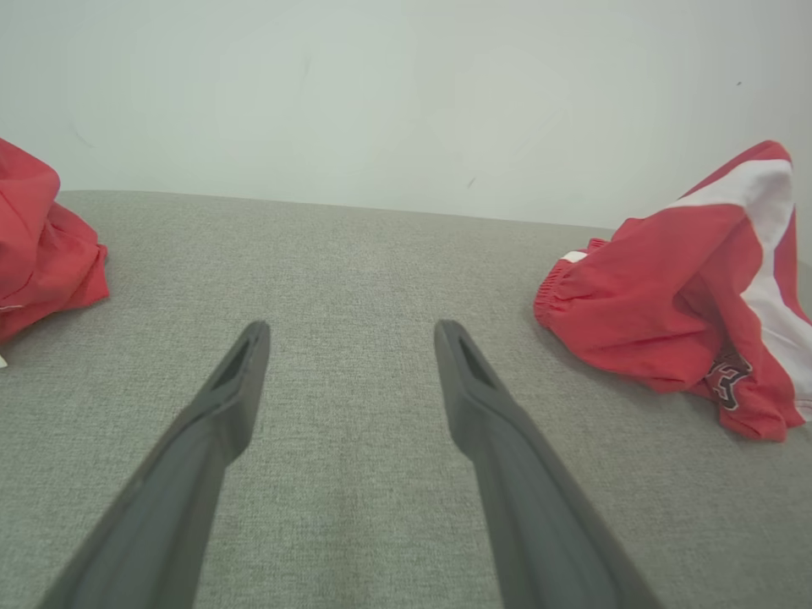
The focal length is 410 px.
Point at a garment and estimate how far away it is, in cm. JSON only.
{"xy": [668, 303], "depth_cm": 22.2}
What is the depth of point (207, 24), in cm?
52.7
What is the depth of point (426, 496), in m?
0.193
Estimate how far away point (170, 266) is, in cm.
31.6
